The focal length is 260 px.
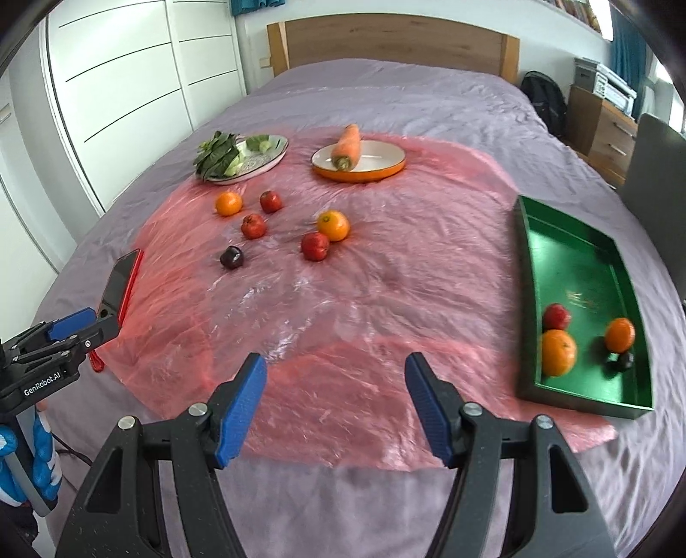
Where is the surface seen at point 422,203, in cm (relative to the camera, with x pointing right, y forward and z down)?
(11.7, 32.6, -11.2)

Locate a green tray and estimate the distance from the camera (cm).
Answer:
[561,257], 26.9 cm

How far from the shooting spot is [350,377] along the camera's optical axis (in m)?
0.199

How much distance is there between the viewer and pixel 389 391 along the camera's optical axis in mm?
188

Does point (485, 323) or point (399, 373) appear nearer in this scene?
point (399, 373)

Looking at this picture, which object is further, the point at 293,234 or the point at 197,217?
the point at 197,217

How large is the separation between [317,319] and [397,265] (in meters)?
0.101

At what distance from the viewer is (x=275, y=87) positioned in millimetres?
1021

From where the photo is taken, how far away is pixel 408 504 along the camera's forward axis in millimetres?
138

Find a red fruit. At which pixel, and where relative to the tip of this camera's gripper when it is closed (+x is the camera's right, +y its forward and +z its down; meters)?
(557, 317), offset (0.218, 0.062, -0.007)

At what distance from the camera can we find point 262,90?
1.028m

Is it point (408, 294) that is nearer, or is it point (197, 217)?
point (408, 294)

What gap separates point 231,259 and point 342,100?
78.7cm

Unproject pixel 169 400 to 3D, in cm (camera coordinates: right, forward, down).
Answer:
(-15.2, 19.3, 10.3)

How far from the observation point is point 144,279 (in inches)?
11.96

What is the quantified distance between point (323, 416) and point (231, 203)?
1.053 ft

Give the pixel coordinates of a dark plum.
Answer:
[620,361]

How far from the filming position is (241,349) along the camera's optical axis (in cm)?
22.2

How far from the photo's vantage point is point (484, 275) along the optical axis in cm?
25.1

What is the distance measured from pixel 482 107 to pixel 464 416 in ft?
3.841
